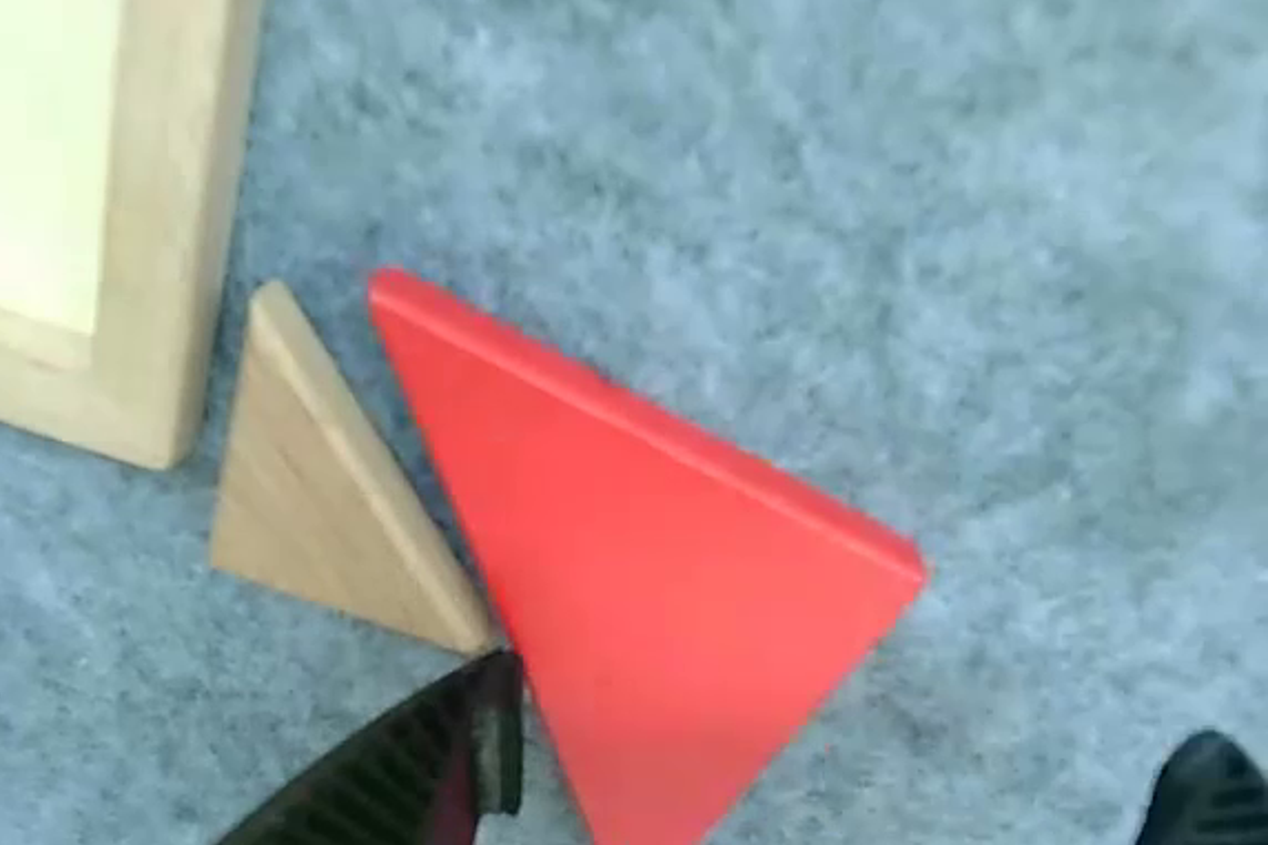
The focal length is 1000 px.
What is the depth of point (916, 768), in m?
0.135
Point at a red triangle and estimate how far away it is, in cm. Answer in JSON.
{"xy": [661, 606], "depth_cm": 11.2}
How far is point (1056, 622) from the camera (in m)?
0.122
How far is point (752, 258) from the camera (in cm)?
10.4
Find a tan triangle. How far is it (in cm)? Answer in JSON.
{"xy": [326, 508], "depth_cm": 11.0}
